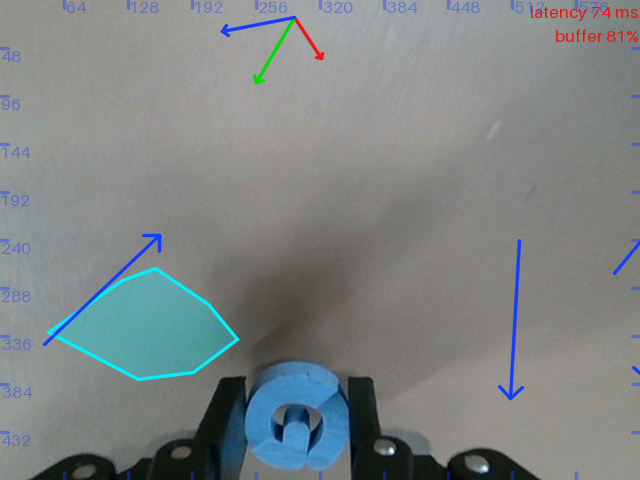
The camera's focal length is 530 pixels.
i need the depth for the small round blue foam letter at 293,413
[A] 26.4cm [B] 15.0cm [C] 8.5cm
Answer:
B
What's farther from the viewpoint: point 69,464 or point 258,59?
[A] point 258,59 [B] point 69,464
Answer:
A
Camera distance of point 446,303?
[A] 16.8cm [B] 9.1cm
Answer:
A
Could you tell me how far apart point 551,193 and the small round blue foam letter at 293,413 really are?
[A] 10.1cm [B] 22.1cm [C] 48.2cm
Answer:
A
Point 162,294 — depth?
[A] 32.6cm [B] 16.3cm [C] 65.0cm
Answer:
B
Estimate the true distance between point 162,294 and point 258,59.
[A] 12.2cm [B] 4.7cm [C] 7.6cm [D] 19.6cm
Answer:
C
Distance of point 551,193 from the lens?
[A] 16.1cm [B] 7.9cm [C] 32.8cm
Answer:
A
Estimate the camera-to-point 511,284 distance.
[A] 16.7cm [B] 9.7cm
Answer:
A
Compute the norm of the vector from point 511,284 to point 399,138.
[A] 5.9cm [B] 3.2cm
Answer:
A
